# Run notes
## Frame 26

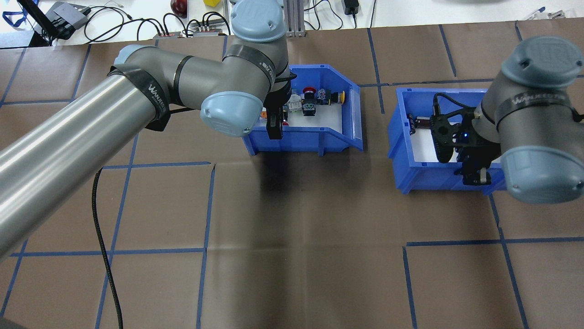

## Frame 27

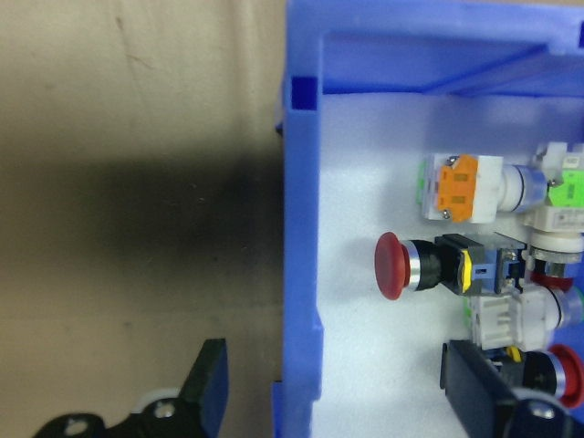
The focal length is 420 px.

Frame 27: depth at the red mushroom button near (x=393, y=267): 25 cm
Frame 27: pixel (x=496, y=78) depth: 22 cm
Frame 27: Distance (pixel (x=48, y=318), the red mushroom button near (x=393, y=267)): 23 cm
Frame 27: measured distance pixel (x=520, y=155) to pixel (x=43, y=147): 31 cm
